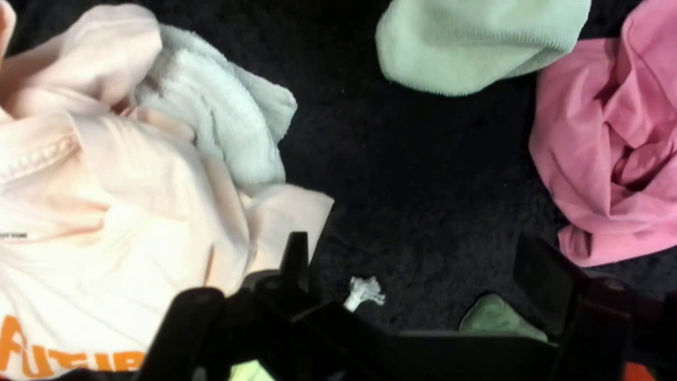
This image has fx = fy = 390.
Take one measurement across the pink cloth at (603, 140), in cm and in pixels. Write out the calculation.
Real size ≈ 17.4 cm
Opposite edges: (603, 39), (603, 263)
Size in the image = 263 - 39 = 224 px
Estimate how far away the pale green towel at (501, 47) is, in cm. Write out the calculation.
Real size ≈ 12.2 cm
Opposite edges: (377, 47), (572, 47)
Size in the image = 572 - 377 = 195 px
Distance = focal length * real size / size in the image = 390 * 12.2 / 195 = 24.4 cm
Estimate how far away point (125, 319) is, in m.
0.23
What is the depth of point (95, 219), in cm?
20.7
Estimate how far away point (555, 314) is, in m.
0.13
